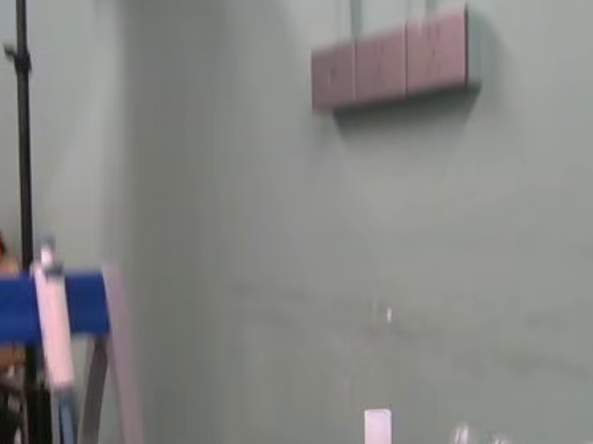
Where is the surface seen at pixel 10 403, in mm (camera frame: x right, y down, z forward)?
(-749, 478, 1653)

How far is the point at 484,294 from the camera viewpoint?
2.433ft

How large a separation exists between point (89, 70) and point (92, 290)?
102.1cm

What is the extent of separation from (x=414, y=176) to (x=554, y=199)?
0.197m

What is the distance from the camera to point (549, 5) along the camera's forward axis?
2.228 ft

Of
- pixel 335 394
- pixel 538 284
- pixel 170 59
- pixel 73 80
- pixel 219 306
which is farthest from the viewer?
pixel 73 80

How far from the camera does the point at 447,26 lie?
73.6 centimetres

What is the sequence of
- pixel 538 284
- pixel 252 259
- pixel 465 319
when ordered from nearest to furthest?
pixel 538 284
pixel 465 319
pixel 252 259

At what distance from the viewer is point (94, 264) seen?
156.1cm

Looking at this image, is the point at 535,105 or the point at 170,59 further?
the point at 170,59

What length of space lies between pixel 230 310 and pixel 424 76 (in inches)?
22.56

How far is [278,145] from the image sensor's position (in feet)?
3.371

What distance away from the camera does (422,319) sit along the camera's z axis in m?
0.813

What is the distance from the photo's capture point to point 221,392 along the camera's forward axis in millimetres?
1164

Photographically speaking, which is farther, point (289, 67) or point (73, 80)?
point (73, 80)

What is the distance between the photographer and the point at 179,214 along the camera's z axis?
1.262 m

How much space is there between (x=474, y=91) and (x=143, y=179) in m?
0.826

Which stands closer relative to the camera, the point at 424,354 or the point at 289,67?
the point at 424,354

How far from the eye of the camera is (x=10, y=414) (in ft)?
5.422

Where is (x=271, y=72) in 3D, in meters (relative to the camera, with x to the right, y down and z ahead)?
(-0.038, -0.243, 1.038)

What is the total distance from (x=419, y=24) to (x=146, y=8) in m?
0.759

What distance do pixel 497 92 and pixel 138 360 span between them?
3.308 ft

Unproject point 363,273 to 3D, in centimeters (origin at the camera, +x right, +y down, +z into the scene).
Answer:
(9.7, 7.4, 89.0)
